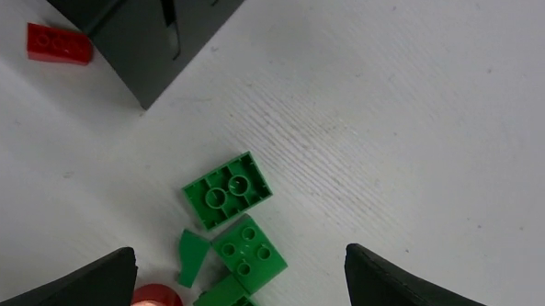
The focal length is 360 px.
1. For the small red lego near x=55, y=45 to have a smaller x coordinate than the green brick near x=235, y=186, which way must the x-axis increase across the image: left or right?
right
2. If paint floods the photo upward from the bottom, does the green brick near x=235, y=186 stay clear of it longer than the small red lego near x=55, y=45?
no
3. If image x increased to the left instead, would the x of the small red lego near x=55, y=45 minus the x of the green brick near x=235, y=186 be negative or positive?
positive
4. When a scanner sweeps this picture from top to bottom, does it reach the small red lego near x=55, y=45 earlier than the green brick near x=235, y=186?
yes
